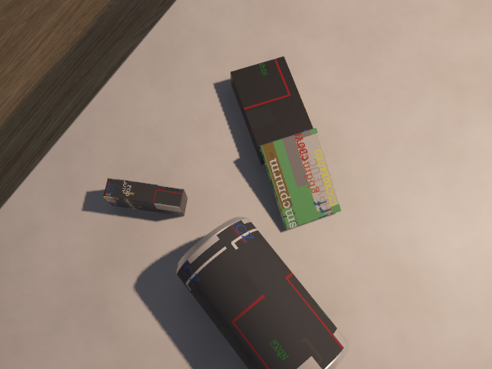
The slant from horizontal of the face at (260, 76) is 0 deg.
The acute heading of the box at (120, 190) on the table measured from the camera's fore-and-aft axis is 82 deg.
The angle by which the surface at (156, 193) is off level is 0 deg.
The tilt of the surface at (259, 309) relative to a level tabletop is 6 deg.
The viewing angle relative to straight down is 17 deg.
